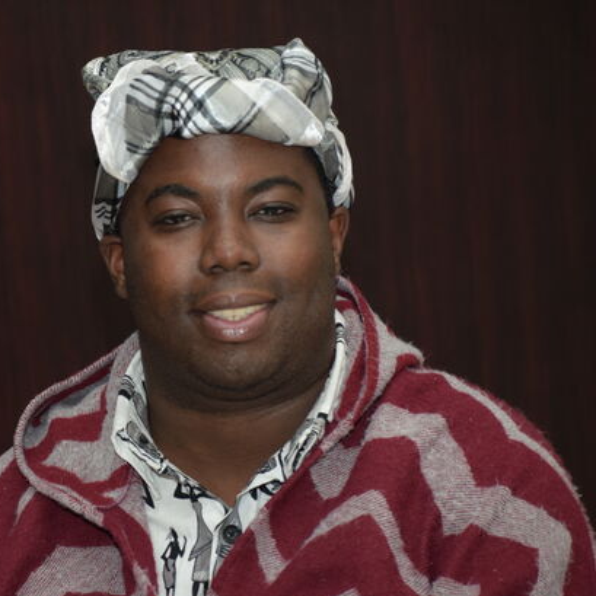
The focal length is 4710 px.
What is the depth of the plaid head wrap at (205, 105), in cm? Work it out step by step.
Opposite edges: (93, 194), (352, 160)
Physical size ~ 18.7 cm
Apparent size = sqrt((352 - 93)**2 + (194 - 160)**2) = 261 px
Depth = focal length * physical size / apparent size = 4710 * 18.7 / 261 = 337.5 cm
